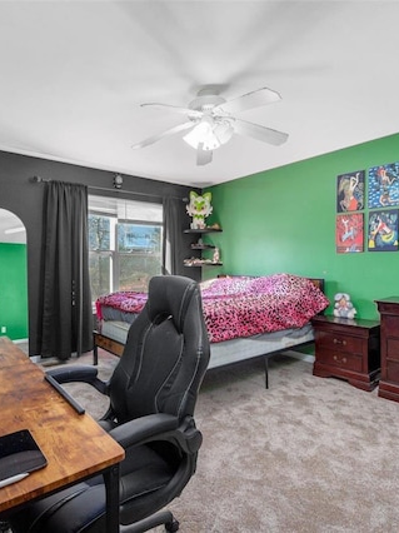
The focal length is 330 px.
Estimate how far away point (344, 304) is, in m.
3.631
